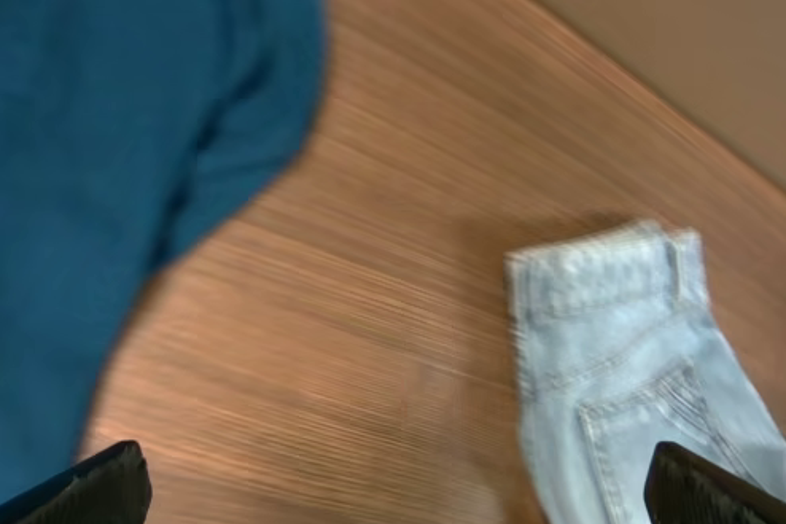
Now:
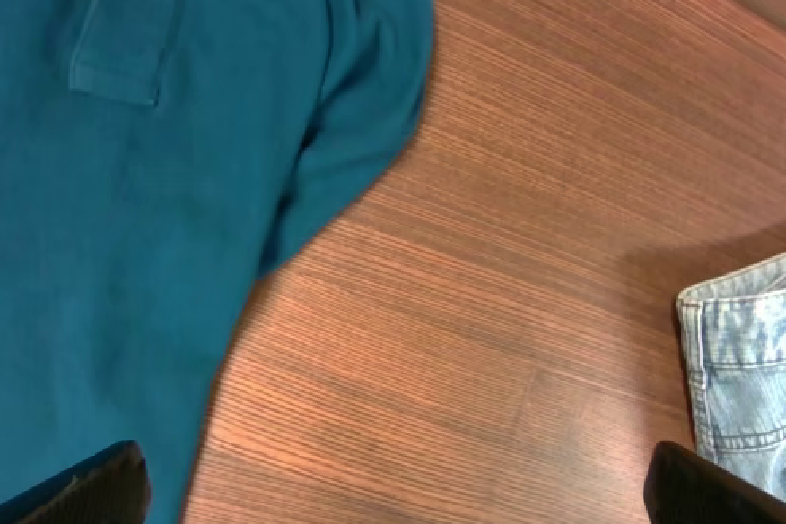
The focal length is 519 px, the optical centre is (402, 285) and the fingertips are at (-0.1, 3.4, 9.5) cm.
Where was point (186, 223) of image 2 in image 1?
[67, 221]
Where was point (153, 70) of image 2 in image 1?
[35, 62]
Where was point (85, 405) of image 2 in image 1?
out of view
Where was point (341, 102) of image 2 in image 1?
[238, 108]
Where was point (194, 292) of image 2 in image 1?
[78, 289]
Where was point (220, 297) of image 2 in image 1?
[106, 294]
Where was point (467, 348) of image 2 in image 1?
[357, 345]
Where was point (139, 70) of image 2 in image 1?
[18, 61]
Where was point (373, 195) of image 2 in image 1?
[265, 198]
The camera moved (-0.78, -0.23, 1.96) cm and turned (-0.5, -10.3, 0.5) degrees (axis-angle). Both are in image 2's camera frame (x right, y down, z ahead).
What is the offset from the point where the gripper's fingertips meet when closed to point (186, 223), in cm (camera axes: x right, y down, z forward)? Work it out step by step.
In image 1: (67, 221)
Lens distortion: small
Without the rotation = (67, 221) rotated by (0.5, 10.3, -0.5) degrees = (186, 225)
Parallax in y = 225 - 223 = 2 px, too small to triangulate
Estimated depth: about 23.3 cm
Right of the camera = (x - centre x) * depth / focal length = (186 - 402) * 23.3 / 519 = -9.7 cm
Down from the camera = (y - centre y) * depth / focal length = (223 - 285) * 23.3 / 519 = -2.8 cm
Offset = (right, down, depth) - fingertips = (-9.7, -2.8, 23.3) - (-0.1, 3.4, 9.5) = (-9.6, -6.2, 13.8) cm
Is that point where the fingertips would close? no
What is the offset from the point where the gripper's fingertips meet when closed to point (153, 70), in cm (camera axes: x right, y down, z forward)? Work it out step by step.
In image 1: (35, 62)
Lens distortion: small, but the shift is too small to rely on once the turn is undone
Estimated depth: about 23.7 cm
Right of the camera: about -11.5 cm
Down from the camera: about -9.9 cm
Offset = (right, down, depth) - fingertips = (-11.5, -9.9, 23.7) - (-0.1, 3.4, 9.5) = (-11.4, -13.3, 14.2) cm
Is that point where the fingertips would close? no
